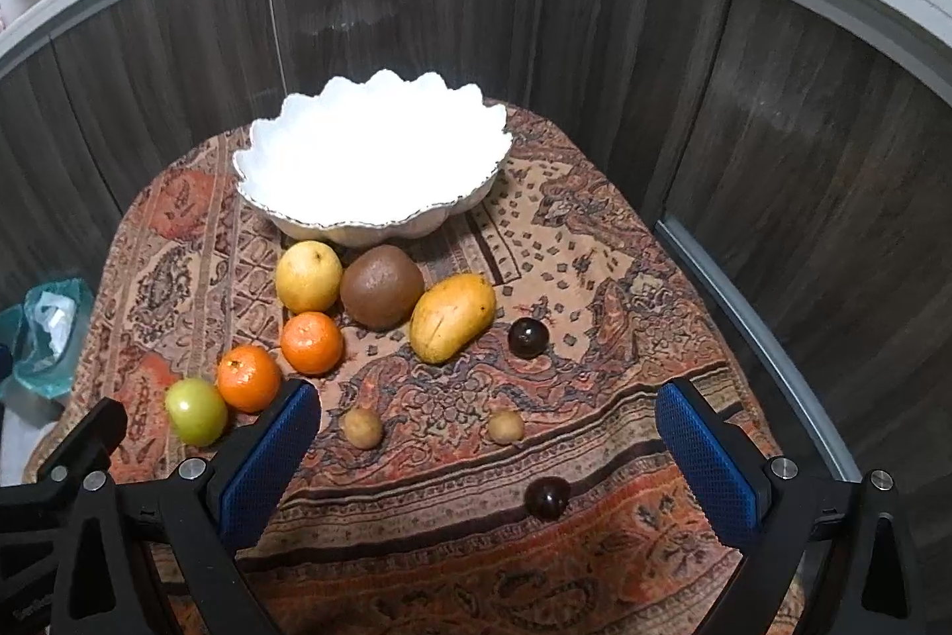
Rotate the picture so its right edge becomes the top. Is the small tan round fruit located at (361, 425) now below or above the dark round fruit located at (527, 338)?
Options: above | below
below
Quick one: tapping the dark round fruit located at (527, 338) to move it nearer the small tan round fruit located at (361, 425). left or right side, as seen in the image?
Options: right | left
right
